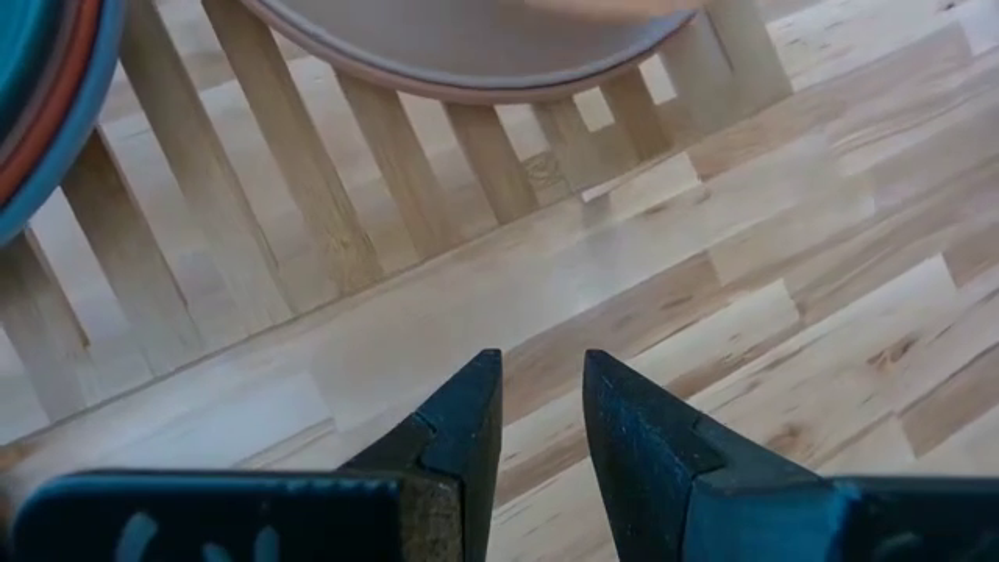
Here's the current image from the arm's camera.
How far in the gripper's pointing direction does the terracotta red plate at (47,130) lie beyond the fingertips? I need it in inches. 0.6
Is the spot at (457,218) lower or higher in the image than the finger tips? higher
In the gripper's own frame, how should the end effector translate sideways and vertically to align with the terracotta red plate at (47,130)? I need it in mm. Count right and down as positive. (-108, -50)
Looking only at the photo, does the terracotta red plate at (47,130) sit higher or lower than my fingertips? higher
